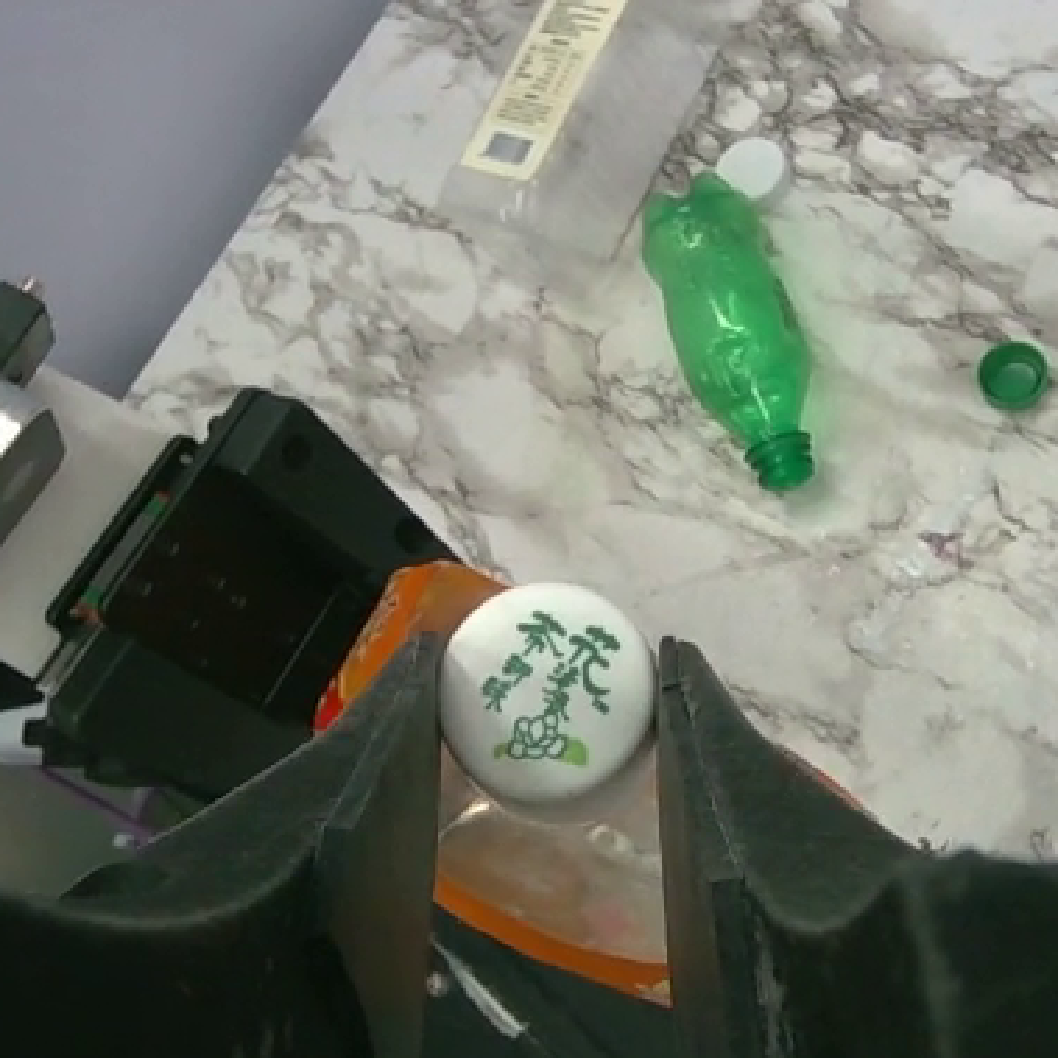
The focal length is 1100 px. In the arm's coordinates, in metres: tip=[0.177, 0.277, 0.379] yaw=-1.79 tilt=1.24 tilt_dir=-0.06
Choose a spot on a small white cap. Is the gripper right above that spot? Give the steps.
Small white cap: at (548, 674)
Where the gripper would land: (560, 670)
Offset right in the picture ~ 0.005 m
Offset up in the picture ~ -0.003 m
Picture right, in the arm's axes = (cos(yaw), sin(yaw)) = (cos(-1.79), sin(-1.79)) = (-0.217, -0.976)
Picture up, in the arm's axes = (-sin(yaw), cos(yaw)) = (0.976, -0.217)
Move = offset right * picture right + offset up * picture up = 0.005 * (-0.217, -0.976) + (-0.003) * (0.976, -0.217) = (-0.004, -0.004) m
Target = tip + move = (0.177, 0.277) + (-0.004, -0.004) = (0.173, 0.273) m
Length of the move = sqrt((-0.004)**2 + (-0.004)**2) = 0.006 m
Lined up (within 0.02 m)? 0.006 < 0.02, so yes
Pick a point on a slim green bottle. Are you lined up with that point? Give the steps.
Slim green bottle: at (735, 330)
Where the gripper would land: (560, 670)
Offset right in the picture ~ -0.067 m, ignoring height (the point only appears right of the landing spot because of the viewpoint)
Offset up in the picture ~ 0.223 m
Picture right, in the arm's axes = (cos(yaw), sin(yaw)) = (cos(-1.79), sin(-1.79)) = (-0.217, -0.976)
Picture up, in the arm's axes = (-sin(yaw), cos(yaw)) = (0.976, -0.217)
Move = offset right * picture right + offset up * picture up = -0.067 * (-0.217, -0.976) + 0.223 * (0.976, -0.217) = (0.232, 0.017) m
Target = tip + move = (0.177, 0.277) + (0.232, 0.017) = (0.409, 0.294) m
Length of the move = sqrt(0.232**2 + 0.017**2) = 0.233 m
Lined up (within 0.02 m)? 0.233 >= 0.02, so no
